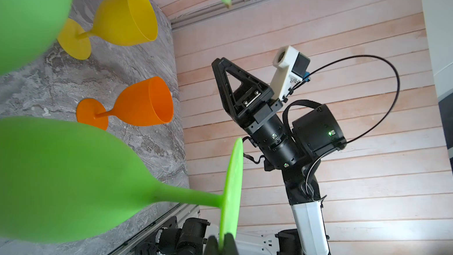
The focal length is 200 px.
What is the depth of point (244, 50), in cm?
81.7
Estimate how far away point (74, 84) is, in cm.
37.7
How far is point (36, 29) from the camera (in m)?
0.08
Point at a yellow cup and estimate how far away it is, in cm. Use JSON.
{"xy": [125, 22], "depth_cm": 31.9}
